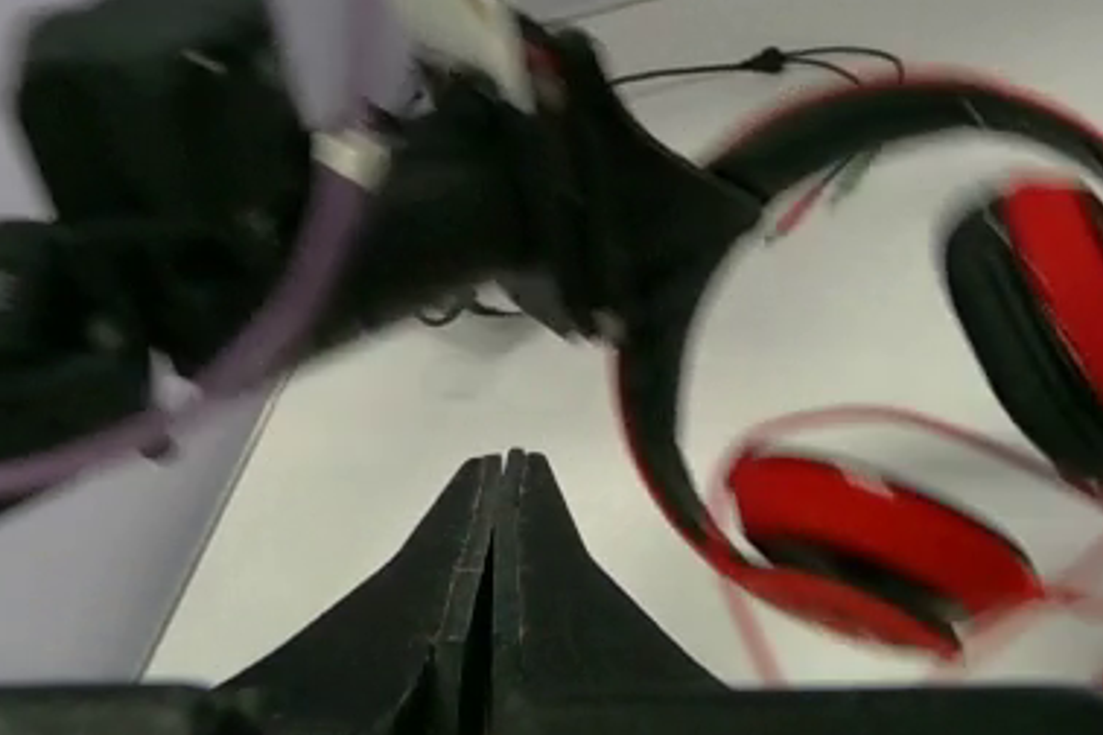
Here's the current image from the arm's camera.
Splitting the photo down the middle, which half would be wrong to throw away if the red ear cup located at [882, 558] is needed, right or left? right
Which side edge, left or right, could the red ear cup located at [882, 558] reach with the shorter sideways trip? right
Reading the image from its top edge downward, does the red ear cup located at [882, 558] come before the headphones located at [1089, 310]? no
